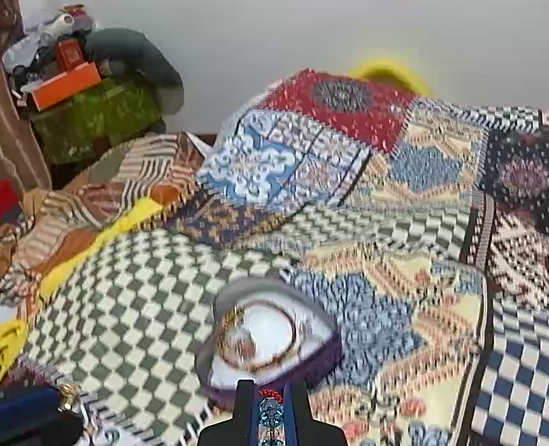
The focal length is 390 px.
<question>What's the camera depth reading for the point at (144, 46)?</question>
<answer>~1.48m.</answer>
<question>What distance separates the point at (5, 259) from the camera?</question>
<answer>~0.79m.</answer>
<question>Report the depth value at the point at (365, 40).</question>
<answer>~1.28m.</answer>
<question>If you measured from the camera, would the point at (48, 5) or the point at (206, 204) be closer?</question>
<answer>The point at (206, 204).</answer>
